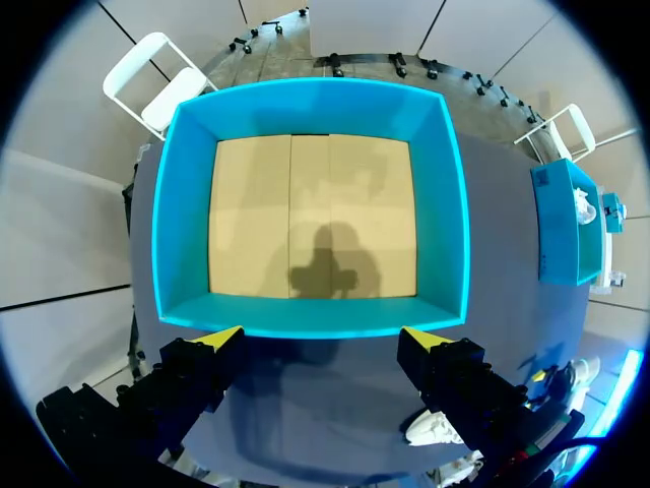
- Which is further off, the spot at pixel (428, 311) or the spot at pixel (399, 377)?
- For the spot at pixel (428, 311) versus the spot at pixel (399, 377), the deeper object is the spot at pixel (399, 377).
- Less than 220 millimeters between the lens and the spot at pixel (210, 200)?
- no
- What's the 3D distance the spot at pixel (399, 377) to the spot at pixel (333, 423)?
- The Euclidean distance from the spot at pixel (399, 377) to the spot at pixel (333, 423) measures 171 millimeters.
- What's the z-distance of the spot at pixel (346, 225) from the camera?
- The range from the camera to the spot at pixel (346, 225) is 338 millimeters.
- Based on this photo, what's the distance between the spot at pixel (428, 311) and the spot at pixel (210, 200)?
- distance from the spot at pixel (428, 311) to the spot at pixel (210, 200) is roughly 383 millimeters
